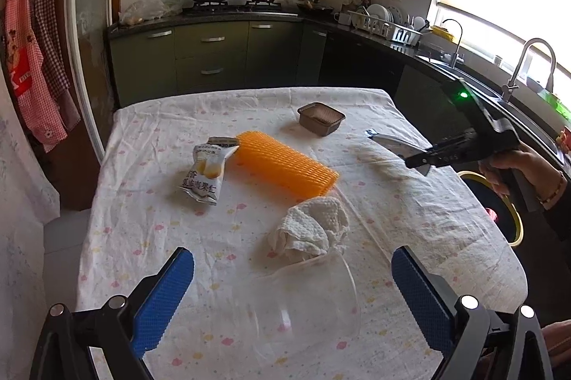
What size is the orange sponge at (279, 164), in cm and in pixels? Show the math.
Real span ≈ 12.7 cm
Edges: (240, 143), (328, 190)
Span in pixels = √((328 - 240)² + (190 - 143)²) = 100 px
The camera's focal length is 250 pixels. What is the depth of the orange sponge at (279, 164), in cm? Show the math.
Depth = focal length × real span / span in pixels = 250 × 12.7 / 100 = 31.8 cm
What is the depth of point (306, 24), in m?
1.398
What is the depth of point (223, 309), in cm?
18.9
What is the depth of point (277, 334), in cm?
18.0
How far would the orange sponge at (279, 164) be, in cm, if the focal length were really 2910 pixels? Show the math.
Depth = focal length × real span / span in pixels = 2910 × 12.7 / 100 = 369.6 cm
